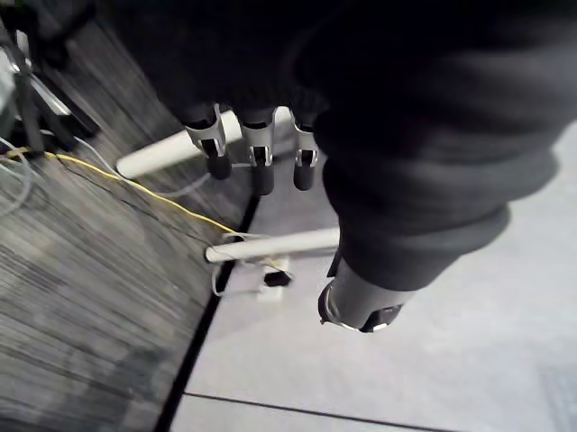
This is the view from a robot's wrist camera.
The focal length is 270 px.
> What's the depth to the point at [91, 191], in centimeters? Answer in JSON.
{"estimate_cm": 66.6}
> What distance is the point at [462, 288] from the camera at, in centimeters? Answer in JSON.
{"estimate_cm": 61.8}
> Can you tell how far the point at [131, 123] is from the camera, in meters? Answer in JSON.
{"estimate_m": 0.801}
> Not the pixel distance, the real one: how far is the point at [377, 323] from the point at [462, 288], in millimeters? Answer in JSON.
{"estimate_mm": 613}
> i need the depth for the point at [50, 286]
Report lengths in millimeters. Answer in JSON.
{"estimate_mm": 559}
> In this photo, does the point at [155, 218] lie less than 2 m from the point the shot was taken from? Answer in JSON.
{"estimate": true}
